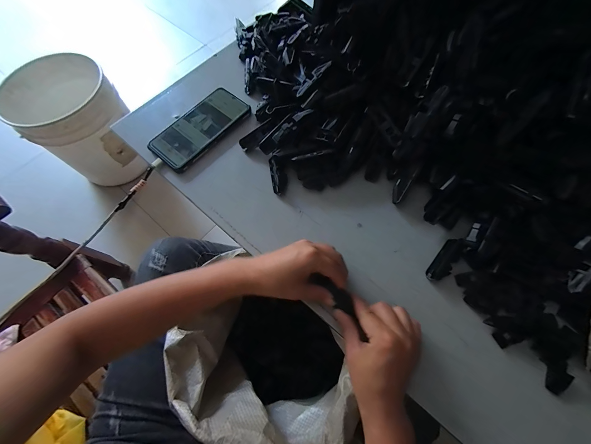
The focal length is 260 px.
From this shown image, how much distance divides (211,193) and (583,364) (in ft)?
1.714

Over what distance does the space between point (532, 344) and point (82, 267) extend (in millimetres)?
862

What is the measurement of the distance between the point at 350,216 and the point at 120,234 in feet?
2.918

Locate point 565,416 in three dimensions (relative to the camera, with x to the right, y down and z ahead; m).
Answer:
(0.305, 0.220, 0.292)

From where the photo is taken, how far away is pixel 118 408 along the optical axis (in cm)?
40.5

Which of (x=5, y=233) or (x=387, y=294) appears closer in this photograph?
(x=387, y=294)

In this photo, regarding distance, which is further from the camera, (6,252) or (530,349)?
(6,252)

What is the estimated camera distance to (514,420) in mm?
294

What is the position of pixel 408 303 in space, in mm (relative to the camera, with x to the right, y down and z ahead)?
(150, 108, 343)

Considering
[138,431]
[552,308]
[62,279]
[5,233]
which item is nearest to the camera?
[552,308]

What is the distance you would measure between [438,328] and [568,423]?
15.8 cm

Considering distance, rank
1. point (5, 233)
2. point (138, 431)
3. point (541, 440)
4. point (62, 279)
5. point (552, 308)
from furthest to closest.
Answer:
point (62, 279) → point (5, 233) → point (138, 431) → point (552, 308) → point (541, 440)

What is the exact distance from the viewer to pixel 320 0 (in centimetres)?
40.7

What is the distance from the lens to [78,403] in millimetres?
513

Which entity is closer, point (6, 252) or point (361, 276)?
point (361, 276)

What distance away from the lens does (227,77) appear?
0.561m

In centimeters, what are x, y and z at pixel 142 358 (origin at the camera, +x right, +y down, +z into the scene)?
(-25.9, 23.1, 44.0)

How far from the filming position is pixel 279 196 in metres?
0.395

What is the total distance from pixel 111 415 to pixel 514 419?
1.793 ft

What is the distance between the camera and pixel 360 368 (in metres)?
0.270

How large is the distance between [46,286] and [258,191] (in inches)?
23.30

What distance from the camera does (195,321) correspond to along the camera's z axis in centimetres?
44.6

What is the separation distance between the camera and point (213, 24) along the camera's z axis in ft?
5.255
